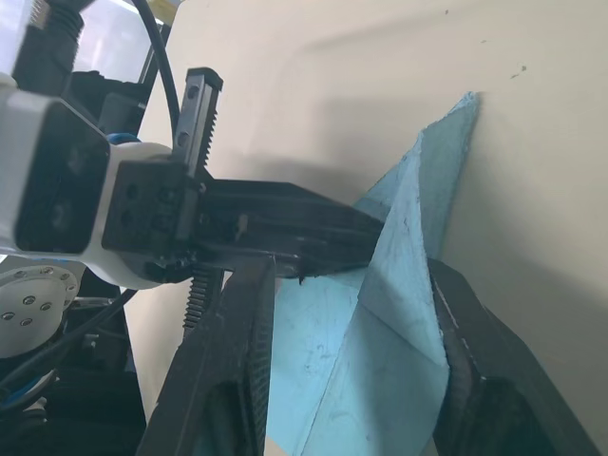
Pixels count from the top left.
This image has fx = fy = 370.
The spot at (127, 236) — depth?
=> 12.7 centimeters.
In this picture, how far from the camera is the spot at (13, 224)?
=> 9.1 centimeters.
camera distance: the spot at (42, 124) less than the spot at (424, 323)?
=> No.
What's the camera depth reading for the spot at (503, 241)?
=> 9.5 centimeters.
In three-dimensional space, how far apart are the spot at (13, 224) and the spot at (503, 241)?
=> 12.4 centimeters.
